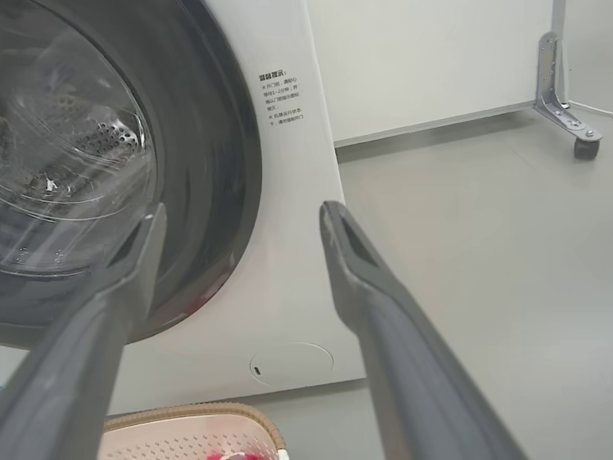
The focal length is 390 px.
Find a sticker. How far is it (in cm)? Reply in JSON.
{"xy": [279, 85], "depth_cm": 33.6}
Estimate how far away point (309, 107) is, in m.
0.347
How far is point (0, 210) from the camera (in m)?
0.461
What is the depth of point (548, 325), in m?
0.584
